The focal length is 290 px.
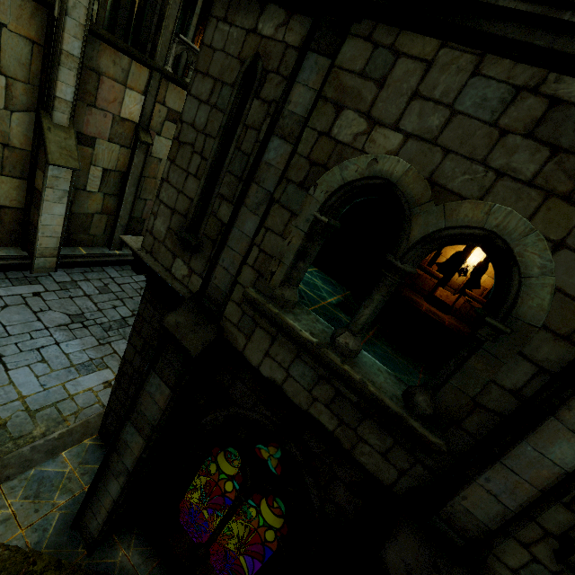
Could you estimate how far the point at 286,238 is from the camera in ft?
11.3

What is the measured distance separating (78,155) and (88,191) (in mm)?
2246

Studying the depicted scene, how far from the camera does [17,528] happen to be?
17.3ft

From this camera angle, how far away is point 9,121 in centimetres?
905

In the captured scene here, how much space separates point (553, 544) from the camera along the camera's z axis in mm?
2510

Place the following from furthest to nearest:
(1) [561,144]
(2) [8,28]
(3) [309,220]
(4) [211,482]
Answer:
(2) [8,28] > (4) [211,482] > (3) [309,220] > (1) [561,144]

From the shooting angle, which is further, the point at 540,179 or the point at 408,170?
the point at 408,170

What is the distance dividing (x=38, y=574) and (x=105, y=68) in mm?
13784

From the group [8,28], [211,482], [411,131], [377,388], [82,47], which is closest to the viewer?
[411,131]

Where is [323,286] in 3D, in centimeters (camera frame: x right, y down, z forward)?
(104, -4, 824)

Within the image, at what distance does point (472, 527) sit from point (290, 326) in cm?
255

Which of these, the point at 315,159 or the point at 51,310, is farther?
the point at 51,310

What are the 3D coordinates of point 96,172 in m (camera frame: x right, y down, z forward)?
(-7.83, -4.74, 11.80)

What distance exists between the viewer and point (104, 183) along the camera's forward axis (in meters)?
12.3

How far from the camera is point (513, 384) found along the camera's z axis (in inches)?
99.1

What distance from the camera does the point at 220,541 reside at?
21.5ft

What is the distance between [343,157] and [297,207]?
27.9 inches

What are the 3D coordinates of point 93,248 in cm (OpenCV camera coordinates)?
(-910, -184, 1351)

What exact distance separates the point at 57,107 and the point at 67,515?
11.4 metres

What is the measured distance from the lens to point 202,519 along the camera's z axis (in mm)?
6199

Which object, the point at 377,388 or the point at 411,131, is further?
the point at 377,388

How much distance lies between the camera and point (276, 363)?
374 cm

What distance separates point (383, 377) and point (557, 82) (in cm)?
295
